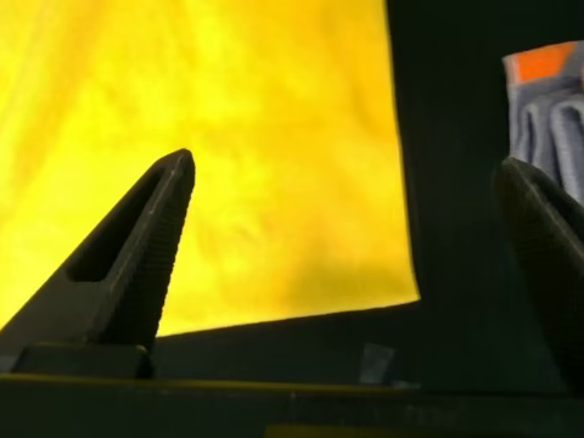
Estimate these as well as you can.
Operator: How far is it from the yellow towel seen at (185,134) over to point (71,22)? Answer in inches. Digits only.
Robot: 3.9
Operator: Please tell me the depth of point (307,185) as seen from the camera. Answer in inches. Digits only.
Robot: 10.2
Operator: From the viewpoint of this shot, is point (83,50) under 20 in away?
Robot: Yes.
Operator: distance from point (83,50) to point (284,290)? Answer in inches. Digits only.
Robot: 7.8
